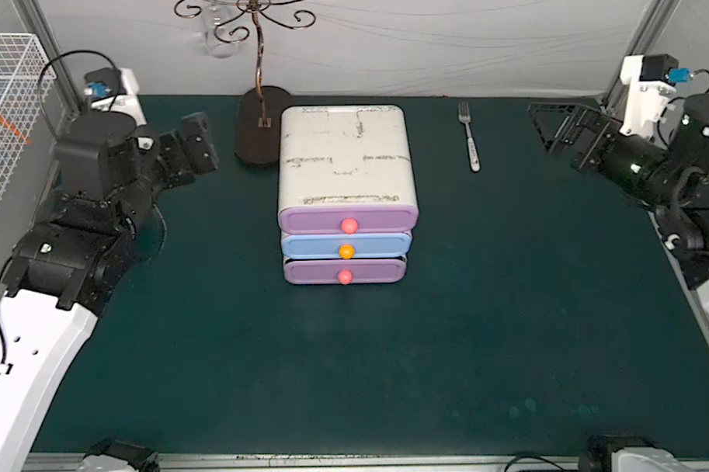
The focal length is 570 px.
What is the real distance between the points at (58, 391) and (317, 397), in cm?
46.4
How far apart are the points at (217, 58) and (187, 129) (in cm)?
50.4
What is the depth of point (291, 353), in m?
0.898
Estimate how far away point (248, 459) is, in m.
0.814
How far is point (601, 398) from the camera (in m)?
0.845
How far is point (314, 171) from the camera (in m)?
0.833
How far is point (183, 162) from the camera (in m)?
0.620
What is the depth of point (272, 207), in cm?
80.6
